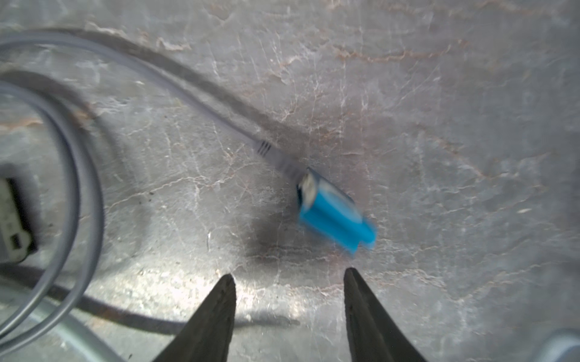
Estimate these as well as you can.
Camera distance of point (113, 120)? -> 10.4 cm.
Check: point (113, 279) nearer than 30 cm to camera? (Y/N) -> Y.
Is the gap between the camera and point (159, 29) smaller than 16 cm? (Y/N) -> Y.
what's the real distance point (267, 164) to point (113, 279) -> 10.2 cm.
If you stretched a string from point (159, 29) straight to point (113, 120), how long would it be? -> 4.9 cm.
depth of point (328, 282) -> 11.8 cm.
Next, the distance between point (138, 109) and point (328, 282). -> 13.6 cm.
